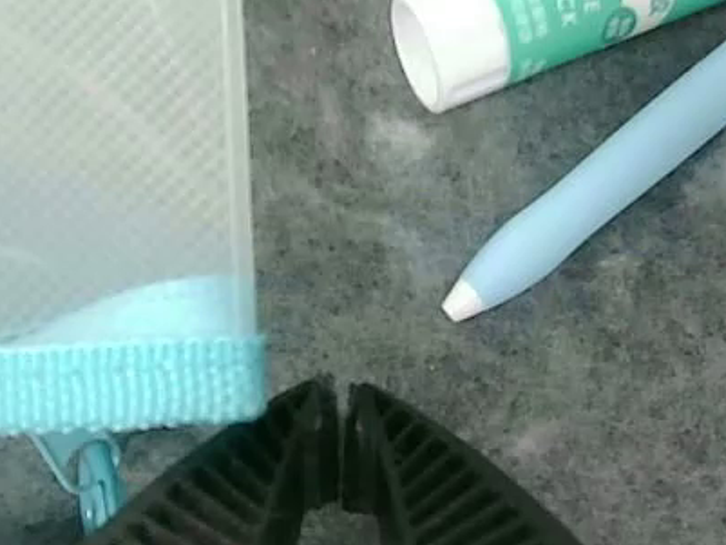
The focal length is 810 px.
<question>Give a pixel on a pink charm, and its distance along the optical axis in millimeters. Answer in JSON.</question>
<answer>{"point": null, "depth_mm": null}</answer>
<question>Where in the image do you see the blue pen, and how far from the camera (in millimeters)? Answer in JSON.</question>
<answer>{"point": [696, 113], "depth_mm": 144}</answer>
